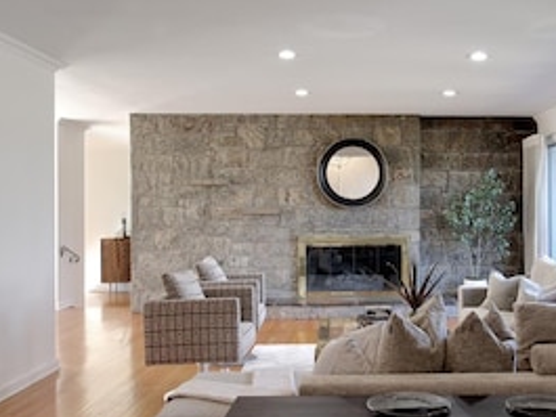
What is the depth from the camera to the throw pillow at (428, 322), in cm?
301.2
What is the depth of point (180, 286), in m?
4.961
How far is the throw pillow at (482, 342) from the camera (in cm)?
283.0
